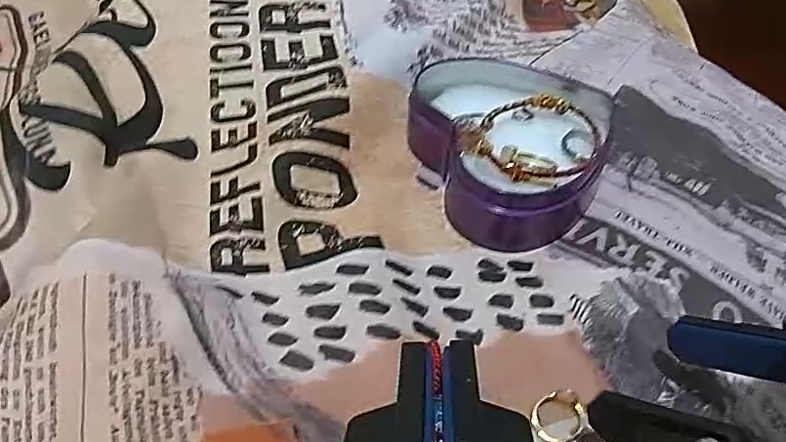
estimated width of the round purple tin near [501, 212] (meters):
0.092
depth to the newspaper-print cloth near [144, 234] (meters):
0.202
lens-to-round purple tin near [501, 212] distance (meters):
0.242
